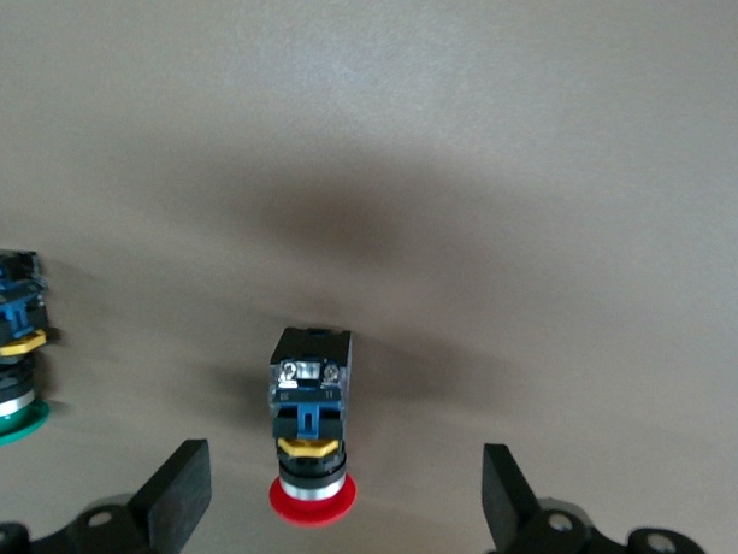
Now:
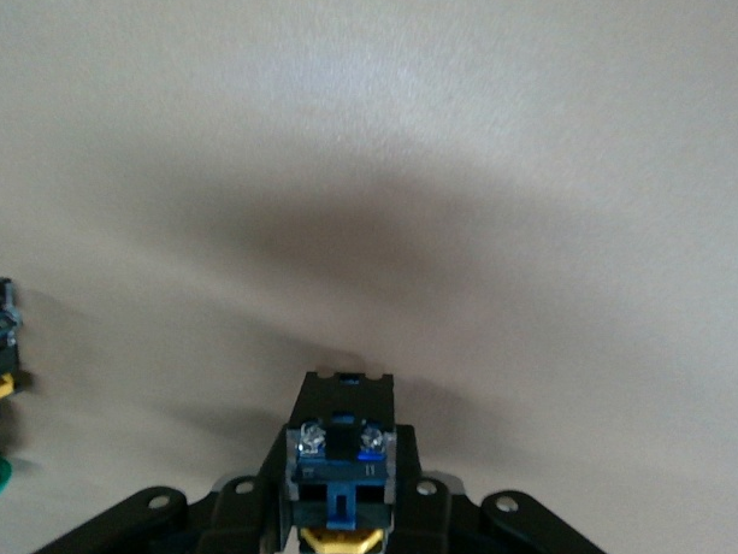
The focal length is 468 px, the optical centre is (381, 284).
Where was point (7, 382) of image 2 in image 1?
[40, 335]
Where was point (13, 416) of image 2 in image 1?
[46, 365]
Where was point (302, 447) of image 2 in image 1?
[280, 378]
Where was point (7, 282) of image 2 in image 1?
[33, 254]
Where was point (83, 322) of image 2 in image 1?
[99, 285]
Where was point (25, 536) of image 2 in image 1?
[63, 465]
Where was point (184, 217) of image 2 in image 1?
[180, 194]
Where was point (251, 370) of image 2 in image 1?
[242, 322]
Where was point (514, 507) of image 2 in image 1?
on the gripper
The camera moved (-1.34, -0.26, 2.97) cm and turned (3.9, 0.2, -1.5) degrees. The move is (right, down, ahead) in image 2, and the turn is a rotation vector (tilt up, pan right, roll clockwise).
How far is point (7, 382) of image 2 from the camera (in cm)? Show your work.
In image 1: (40, 335)
Lens distortion: small
Corrected for the turn = (40, 335) rotated by (-3.9, -0.2, 1.5) degrees = (33, 359)
Parallax in x = 33 − 7 = 26 px
Pixels from centre = 33 − 381 = -348 px
Depth = (focal length × move right − pixels from centre × move ahead) ÷ parallax = (468 × (-1.34) − (-348) × 2.97) ÷ 26 = (-627.12 − (-1033.56)) ÷ 26 = 406.44 ÷ 26 = 15.6 cm
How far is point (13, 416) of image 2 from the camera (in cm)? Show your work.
In image 1: (46, 365)
Lens distortion: small
Corrected for the turn = (46, 365) rotated by (-3.9, -0.2, 1.5) degrees = (36, 389)
Parallax in y = 389 − 416 = -27 px
Pixels from centre = 389 − 284 = 105 px
Depth = (focal length × move down − pixels from centre × move ahead) ÷ parallax = (468 × (-0.26) − 105 × 2.97) ÷ (-27) = (-121.68 − 311.85) ÷ (-27) = -433.53 ÷ (-27) = 16.1 cm
